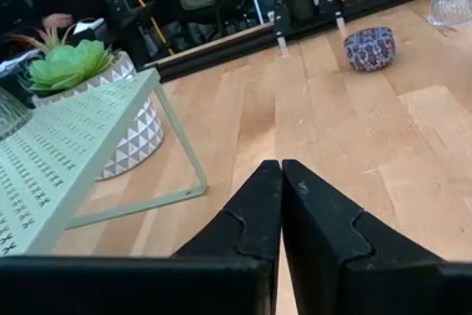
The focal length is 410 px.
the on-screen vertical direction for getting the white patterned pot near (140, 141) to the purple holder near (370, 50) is up
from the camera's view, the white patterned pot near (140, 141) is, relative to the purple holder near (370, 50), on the left.
